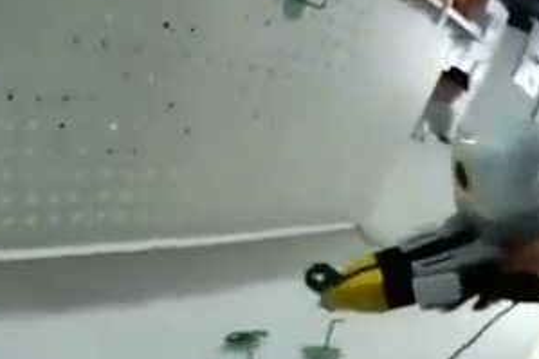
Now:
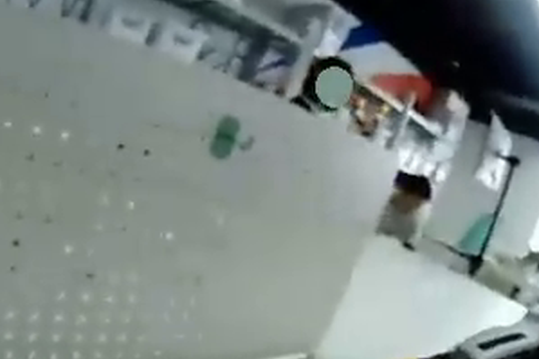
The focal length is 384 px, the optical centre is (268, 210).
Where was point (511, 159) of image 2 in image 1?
out of view
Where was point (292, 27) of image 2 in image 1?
out of view
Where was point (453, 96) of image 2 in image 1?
[492, 0]
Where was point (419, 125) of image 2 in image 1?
[457, 24]
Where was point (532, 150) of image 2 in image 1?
out of view
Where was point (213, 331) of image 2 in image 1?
[275, 190]
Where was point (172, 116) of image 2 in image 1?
out of view
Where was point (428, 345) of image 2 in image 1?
hidden
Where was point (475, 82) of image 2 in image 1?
out of view
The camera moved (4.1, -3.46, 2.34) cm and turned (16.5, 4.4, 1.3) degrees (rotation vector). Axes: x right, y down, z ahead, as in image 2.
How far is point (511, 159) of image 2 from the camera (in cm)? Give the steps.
In image 1: out of view, so can't triangulate
Depth ≈ 189.6 cm
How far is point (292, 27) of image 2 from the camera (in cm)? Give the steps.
In image 1: out of view, so can't triangulate
Depth ≈ 301.9 cm
